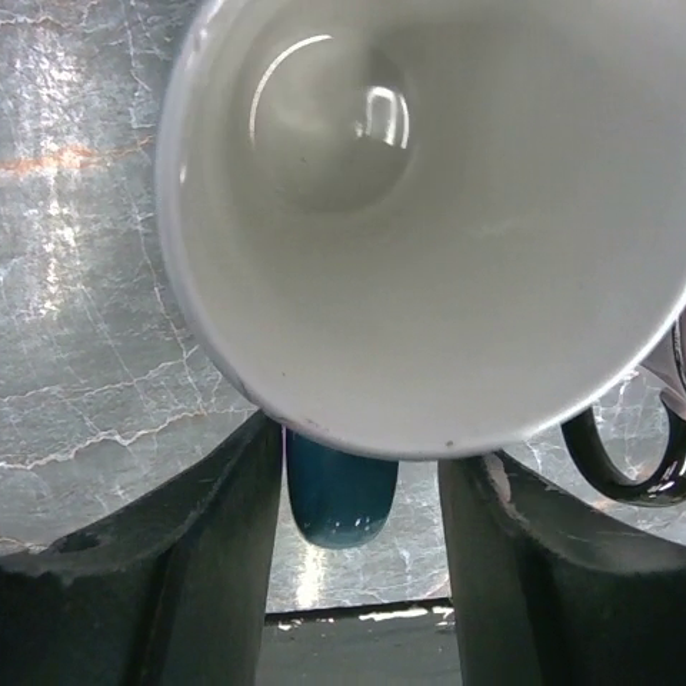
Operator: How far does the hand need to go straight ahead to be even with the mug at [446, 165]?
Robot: 35 millimeters
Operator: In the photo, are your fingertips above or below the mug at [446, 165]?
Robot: Below
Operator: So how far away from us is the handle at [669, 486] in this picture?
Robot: 155 millimeters
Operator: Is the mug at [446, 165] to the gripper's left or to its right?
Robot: Right
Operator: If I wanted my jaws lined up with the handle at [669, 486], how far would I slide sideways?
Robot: 79 millimeters right
